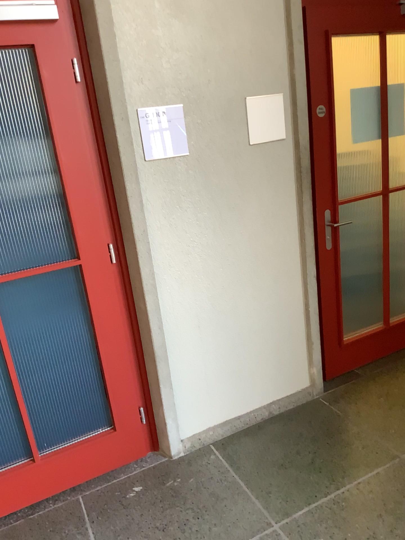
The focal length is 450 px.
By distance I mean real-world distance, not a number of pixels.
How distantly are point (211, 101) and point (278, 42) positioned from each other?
1.51ft

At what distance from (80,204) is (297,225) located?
114cm

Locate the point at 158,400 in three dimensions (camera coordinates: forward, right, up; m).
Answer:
(2.25, -0.22, -0.69)

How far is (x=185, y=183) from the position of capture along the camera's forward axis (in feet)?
6.82

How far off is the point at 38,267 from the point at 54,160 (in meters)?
0.46

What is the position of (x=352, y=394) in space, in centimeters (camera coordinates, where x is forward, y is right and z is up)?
(263, 88, -76)

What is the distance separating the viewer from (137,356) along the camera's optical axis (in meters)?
2.25

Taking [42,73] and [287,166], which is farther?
[287,166]

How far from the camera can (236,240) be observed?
2262mm

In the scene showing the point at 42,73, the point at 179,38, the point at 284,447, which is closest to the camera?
the point at 42,73

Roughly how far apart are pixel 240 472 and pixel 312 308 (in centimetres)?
97

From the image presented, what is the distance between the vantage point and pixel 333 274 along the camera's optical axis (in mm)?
2674

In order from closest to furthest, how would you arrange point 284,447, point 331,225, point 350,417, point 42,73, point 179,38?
point 42,73 → point 179,38 → point 284,447 → point 350,417 → point 331,225

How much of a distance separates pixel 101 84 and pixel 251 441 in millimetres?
1866

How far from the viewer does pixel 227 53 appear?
2.04 m

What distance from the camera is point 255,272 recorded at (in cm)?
235

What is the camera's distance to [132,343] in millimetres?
2223

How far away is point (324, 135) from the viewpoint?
2465mm

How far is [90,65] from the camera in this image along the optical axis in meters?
1.82

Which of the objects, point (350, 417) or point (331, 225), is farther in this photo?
point (331, 225)

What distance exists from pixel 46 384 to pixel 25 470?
431 millimetres

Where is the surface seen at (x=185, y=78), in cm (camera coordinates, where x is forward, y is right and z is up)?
(198, -7, 82)

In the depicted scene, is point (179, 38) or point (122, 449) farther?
point (122, 449)
